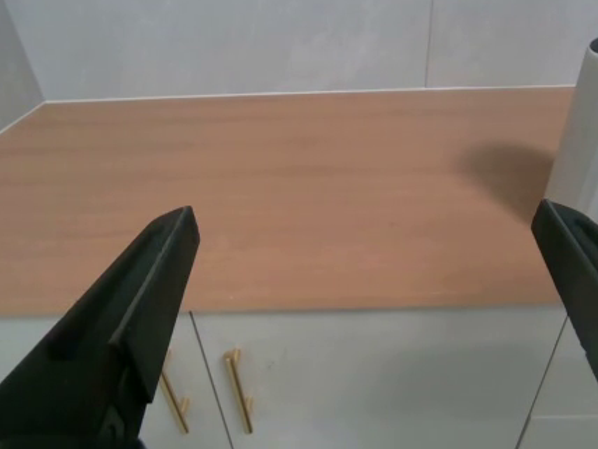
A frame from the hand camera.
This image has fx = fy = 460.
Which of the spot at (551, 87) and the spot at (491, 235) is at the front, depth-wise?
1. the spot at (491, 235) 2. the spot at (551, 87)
1
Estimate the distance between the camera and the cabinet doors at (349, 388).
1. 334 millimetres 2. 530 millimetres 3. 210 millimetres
2
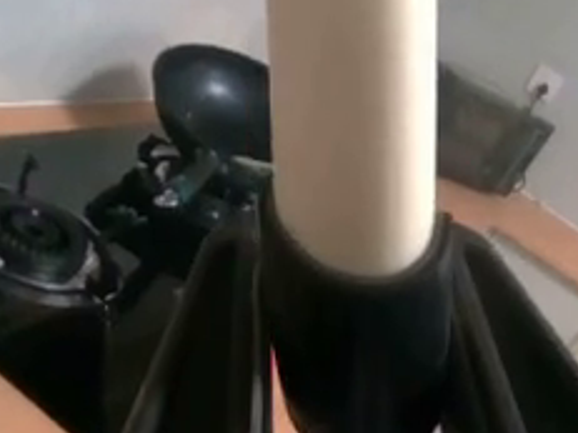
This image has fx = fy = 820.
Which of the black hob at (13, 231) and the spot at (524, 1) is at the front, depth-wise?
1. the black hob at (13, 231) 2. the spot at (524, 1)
1
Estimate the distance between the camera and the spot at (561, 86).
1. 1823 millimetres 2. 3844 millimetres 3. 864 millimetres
1
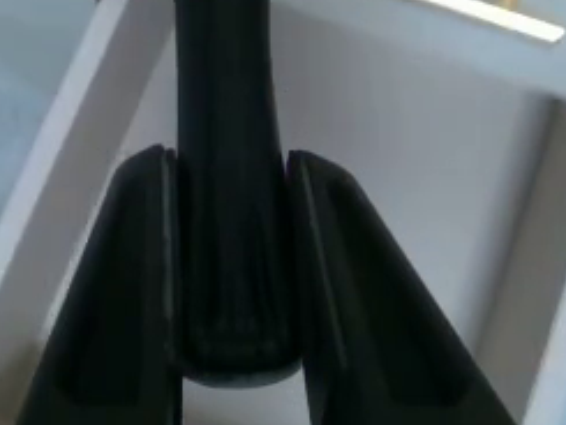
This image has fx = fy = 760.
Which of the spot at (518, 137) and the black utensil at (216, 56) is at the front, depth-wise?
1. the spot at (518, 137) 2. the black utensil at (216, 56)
2
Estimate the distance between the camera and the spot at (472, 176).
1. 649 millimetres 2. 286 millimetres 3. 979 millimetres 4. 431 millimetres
1
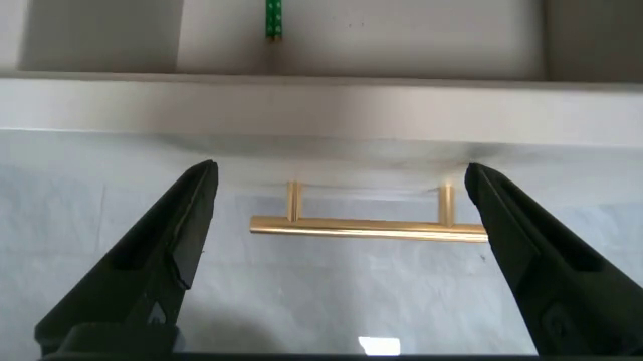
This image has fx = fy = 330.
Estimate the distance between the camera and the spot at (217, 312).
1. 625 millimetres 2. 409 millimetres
1
